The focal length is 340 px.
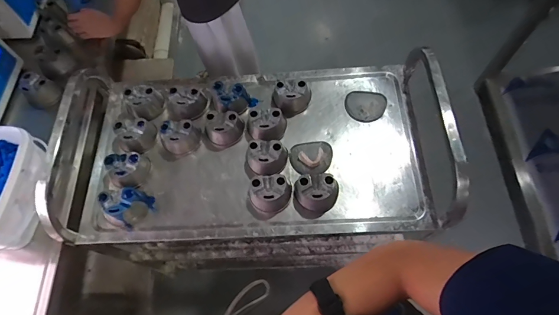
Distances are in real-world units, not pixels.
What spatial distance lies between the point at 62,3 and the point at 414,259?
145.0 cm

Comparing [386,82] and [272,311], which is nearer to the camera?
[386,82]

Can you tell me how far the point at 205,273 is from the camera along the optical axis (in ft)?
5.424

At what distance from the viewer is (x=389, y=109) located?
1023 millimetres

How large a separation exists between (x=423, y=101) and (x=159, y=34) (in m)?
1.845

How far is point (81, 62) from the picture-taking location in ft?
3.699

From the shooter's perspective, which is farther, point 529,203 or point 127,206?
point 529,203

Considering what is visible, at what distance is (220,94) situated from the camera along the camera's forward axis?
3.208 feet

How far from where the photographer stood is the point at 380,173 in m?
0.913

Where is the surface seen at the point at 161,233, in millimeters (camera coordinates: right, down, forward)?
(-302, 194, 860)

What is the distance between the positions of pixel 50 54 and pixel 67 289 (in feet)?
2.991

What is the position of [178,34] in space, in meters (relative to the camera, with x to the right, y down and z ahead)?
(-0.665, -0.805, 2.214)

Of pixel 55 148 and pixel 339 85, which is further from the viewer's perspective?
pixel 339 85

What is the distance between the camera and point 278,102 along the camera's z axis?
3.327 ft

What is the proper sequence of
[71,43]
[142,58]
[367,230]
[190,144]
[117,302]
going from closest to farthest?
[367,230] < [190,144] < [71,43] < [117,302] < [142,58]

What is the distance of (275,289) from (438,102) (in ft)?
3.445

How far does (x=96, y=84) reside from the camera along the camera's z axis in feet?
3.553

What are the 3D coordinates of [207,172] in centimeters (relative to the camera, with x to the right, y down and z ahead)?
(-19.6, 4.1, 91.3)

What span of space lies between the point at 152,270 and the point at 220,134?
81.5 cm

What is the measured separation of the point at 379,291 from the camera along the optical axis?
390 millimetres

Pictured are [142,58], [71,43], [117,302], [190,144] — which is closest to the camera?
[190,144]

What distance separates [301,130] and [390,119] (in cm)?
27.4

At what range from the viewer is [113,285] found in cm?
142.0
